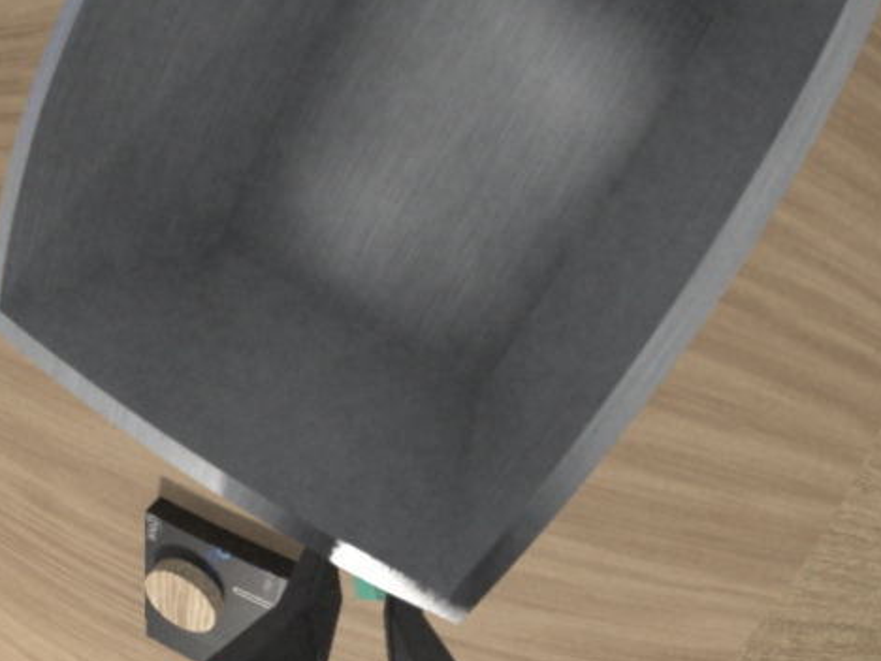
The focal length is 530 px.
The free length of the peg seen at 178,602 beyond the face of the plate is 0.8 cm.
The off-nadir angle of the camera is 17 degrees.
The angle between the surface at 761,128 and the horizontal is 90 degrees.
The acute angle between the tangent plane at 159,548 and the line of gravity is 89 degrees.
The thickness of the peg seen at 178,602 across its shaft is 3.3 cm.
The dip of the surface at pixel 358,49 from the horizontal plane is 0 degrees.
